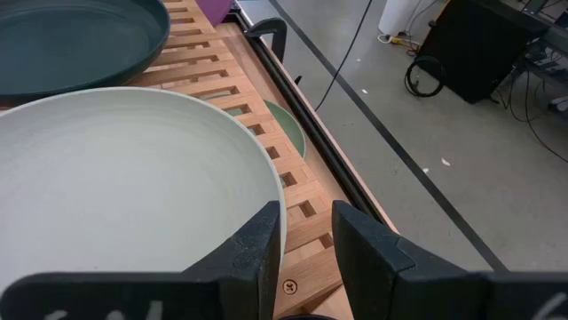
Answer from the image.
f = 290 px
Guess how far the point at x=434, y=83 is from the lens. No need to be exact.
It's 222 centimetres away.
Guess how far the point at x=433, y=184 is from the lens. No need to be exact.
It's 160 centimetres away.
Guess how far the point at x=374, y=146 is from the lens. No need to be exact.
It's 172 centimetres away.
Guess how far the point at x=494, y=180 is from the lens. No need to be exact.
It's 169 centimetres away.
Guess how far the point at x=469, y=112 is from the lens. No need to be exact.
It's 207 centimetres away.
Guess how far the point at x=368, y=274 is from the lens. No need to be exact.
It's 7 centimetres away.
